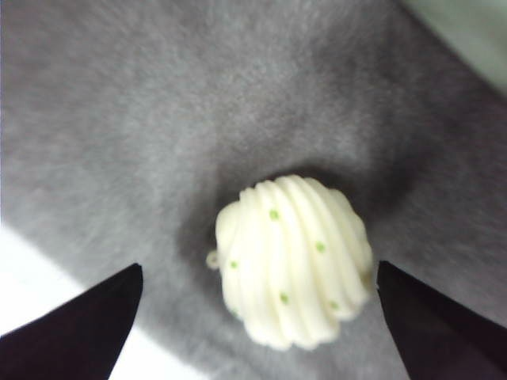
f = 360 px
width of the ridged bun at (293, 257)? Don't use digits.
five centimetres
